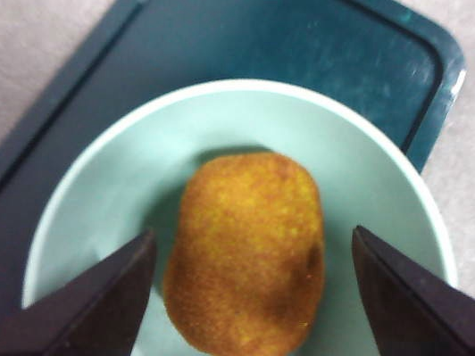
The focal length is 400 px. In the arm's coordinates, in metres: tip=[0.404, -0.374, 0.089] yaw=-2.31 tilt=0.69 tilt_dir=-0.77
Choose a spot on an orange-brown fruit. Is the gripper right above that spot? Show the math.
Orange-brown fruit: pixel (247, 250)
Where the gripper would land: (258, 241)
Gap right in the picture ≈ -0.004 m
Gap up in the picture ≈ -0.003 m
Picture right, in the arm's axes = (cos(yaw), sin(yaw)) = (cos(-2.31), sin(-2.31)) = (-0.674, -0.739)
Picture up, in the arm's axes = (-sin(yaw), cos(yaw)) = (0.739, -0.674)
Move = gap right × picture right + gap up × picture up = -0.004 × (-0.674, -0.739) + (-0.003) × (0.739, -0.674) = (0.000, 0.005) m
Target = tip + move = (0.404, -0.374) + (0.000, 0.005) = (0.404, -0.369) m
Distance to move = √(0.000² + 0.005²) = 0.005 m
Lined up (within 0.02 m)? 0.005 < 0.02, so yes
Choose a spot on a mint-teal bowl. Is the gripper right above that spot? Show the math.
Mint-teal bowl: pixel (374, 152)
Where the gripper would land: (258, 241)
Gap right in the picture ≈ 0.037 m
Gap up in the picture ≈ 0.027 m
Picture right, in the arm's axes = (cos(yaw), sin(yaw)) = (cos(-2.31), sin(-2.31)) = (-0.674, -0.739)
Picture up, in the arm's axes = (-sin(yaw), cos(yaw)) = (0.739, -0.674)
Move = gap right × picture right + gap up × picture up = 0.037 × (-0.674, -0.739) + 0.027 × (0.739, -0.674) = (-0.005, -0.046) m
Target = tip + move = (0.404, -0.374) + (-0.005, -0.046) = (0.399, -0.420) m
Distance to move = √((-0.005)² + (-0.046)²) = 0.046 m
Lined up (within 0.02 m)? 0.046 ≥ 0.02, so no
